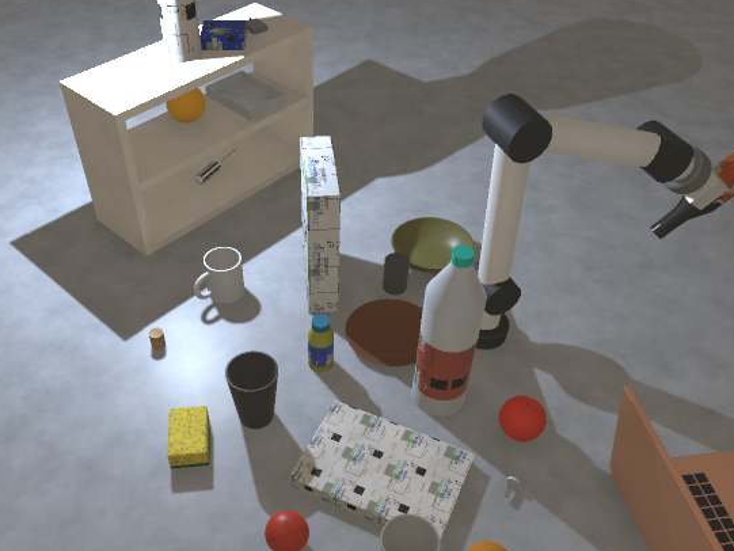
point-to-point distance the box at column 223, row 35–the book at column 381, row 468: 0.87 m
point-to-point distance the cup at column 253, row 376–the bowl at column 429, row 242: 0.52 m
point-to-point distance point column 326, row 364–point column 274, row 30: 0.71 m
point-to-point distance point column 539, row 358–point column 447, row 477: 0.32 m
point-to-point distance point column 175, row 320–point column 327, row 339: 0.31 m
viewer distance to the book at column 381, row 468: 1.08 m
farther object (the box at column 223, row 35 | the cup at column 253, row 376): The box
distant one of the bowl at column 429, row 242, point column 539, row 358: The bowl at column 429, row 242
